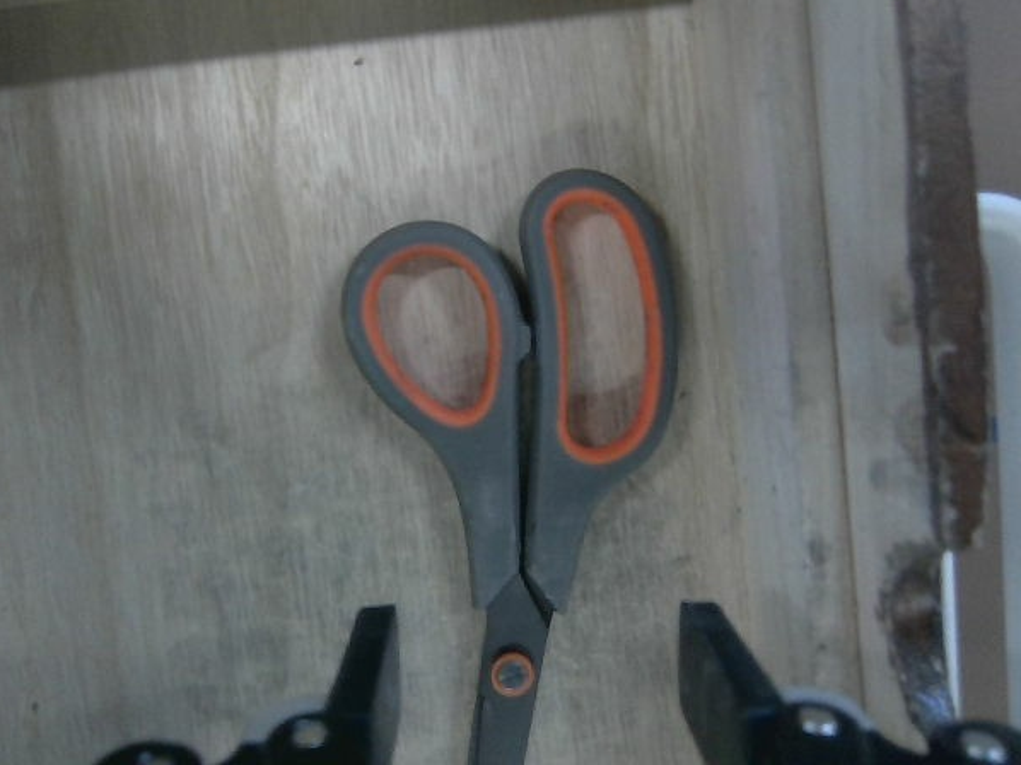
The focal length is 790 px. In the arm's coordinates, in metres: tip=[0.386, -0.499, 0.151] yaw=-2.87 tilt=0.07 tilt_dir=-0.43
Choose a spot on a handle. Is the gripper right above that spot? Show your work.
Handle: at (574, 473)
Spot straight below the gripper: (536, 593)
Offset right in the picture: about 0.010 m
Offset up in the picture: about 0.028 m
Picture right, in the arm's axes = (cos(yaw), sin(yaw)) = (cos(-2.87), sin(-2.87)) = (-0.963, -0.268)
Picture up, in the arm's axes = (-sin(yaw), cos(yaw)) = (0.268, -0.963)
Move = offset right * picture right + offset up * picture up = 0.010 * (-0.963, -0.268) + 0.028 * (0.268, -0.963) = (-0.002, -0.030) m
New position = tip + move = (0.386, -0.499) + (-0.002, -0.030) = (0.384, -0.529) m
Distance to move = sqrt((-0.002)^2 + (-0.030)^2) = 0.030 m
Lined up (within 0.02 m)? 0.030 >= 0.02, so no
